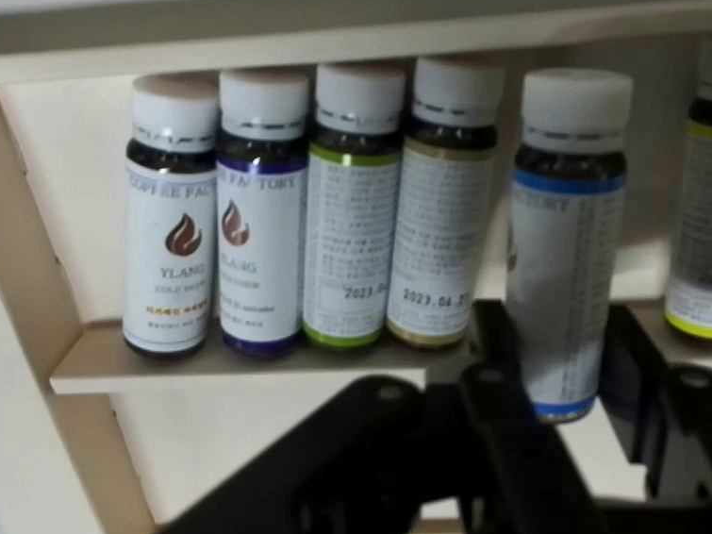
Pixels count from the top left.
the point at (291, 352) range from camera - 203 millimetres
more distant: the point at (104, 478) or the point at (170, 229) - the point at (104, 478)
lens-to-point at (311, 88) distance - 174 millimetres
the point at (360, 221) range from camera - 177 millimetres
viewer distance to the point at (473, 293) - 190 millimetres
